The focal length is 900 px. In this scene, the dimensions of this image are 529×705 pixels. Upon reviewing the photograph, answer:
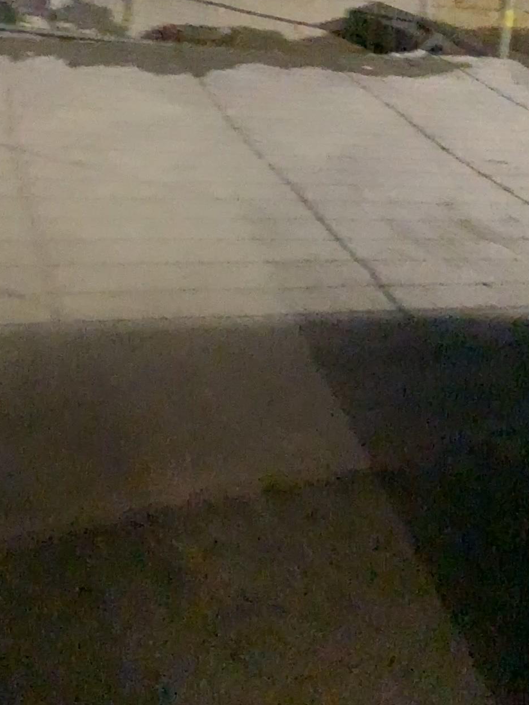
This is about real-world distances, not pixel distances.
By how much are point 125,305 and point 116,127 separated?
157 cm

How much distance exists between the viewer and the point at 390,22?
4284 millimetres

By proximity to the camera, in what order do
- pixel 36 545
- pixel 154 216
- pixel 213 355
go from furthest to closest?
pixel 154 216 → pixel 213 355 → pixel 36 545

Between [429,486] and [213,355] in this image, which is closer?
[429,486]

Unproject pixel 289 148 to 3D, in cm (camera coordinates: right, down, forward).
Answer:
(10, -81, 351)

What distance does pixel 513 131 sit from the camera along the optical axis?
3.46m

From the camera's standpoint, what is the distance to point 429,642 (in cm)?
159

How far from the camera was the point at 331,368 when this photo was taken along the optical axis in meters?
2.27

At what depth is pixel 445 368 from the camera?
7.32ft

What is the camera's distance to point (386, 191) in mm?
3114

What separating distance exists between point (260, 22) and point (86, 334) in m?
2.74

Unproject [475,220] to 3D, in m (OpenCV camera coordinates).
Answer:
(0.67, -0.42, 2.88)

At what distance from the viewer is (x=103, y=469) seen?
200 centimetres

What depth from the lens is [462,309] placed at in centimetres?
244

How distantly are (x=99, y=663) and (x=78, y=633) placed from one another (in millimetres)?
78

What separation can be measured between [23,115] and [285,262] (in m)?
2.04

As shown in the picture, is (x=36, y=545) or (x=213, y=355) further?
(x=213, y=355)

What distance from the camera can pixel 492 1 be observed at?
3.97 metres

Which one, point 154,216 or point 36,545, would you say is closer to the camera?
point 36,545

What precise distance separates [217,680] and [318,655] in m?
0.18

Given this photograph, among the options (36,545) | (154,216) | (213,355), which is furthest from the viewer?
(154,216)

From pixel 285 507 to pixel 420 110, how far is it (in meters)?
2.38

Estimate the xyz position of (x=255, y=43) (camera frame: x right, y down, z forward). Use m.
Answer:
(-0.04, -1.63, 4.62)
